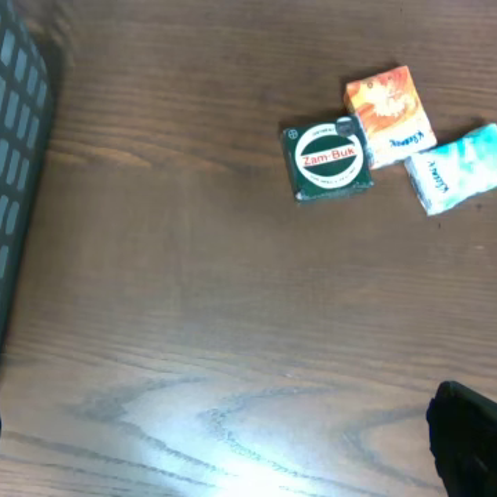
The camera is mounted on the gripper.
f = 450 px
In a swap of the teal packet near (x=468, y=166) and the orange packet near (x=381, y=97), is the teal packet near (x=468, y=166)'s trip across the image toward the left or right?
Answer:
left
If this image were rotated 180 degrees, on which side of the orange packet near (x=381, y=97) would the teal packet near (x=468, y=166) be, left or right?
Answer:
left
